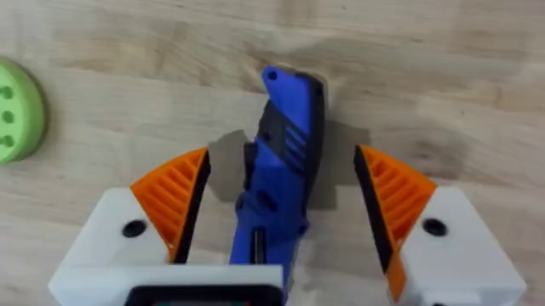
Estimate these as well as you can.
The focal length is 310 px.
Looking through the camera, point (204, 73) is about 25.3 centimetres away.
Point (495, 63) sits 23.2 centimetres from the camera.
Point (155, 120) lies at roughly 26.1 centimetres from the camera.
